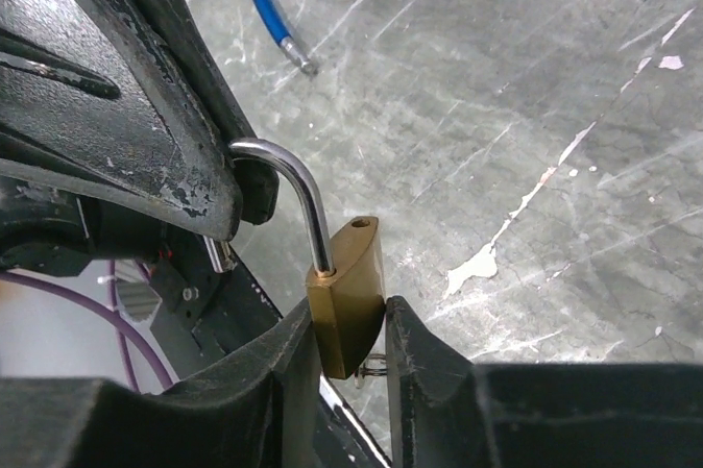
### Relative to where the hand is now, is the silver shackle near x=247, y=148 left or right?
left

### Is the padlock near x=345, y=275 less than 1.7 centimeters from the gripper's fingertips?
no

